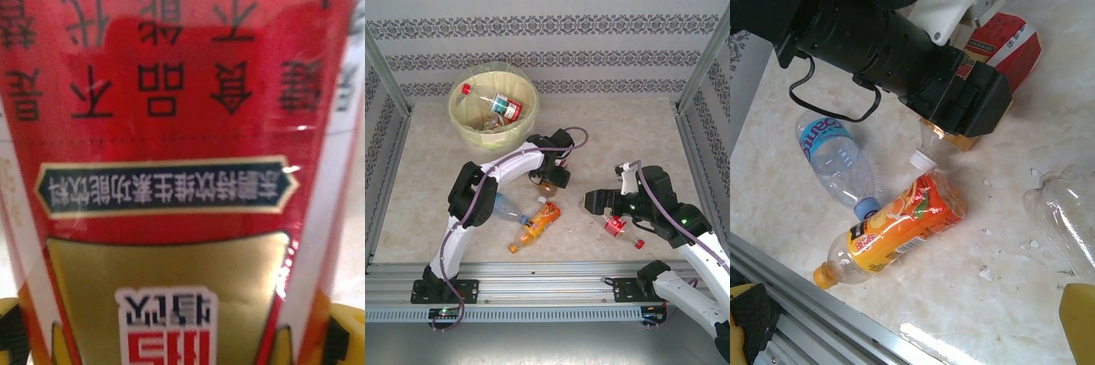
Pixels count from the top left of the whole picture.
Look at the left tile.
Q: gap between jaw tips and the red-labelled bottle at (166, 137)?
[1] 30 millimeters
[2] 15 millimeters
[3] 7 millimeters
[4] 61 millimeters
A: 4
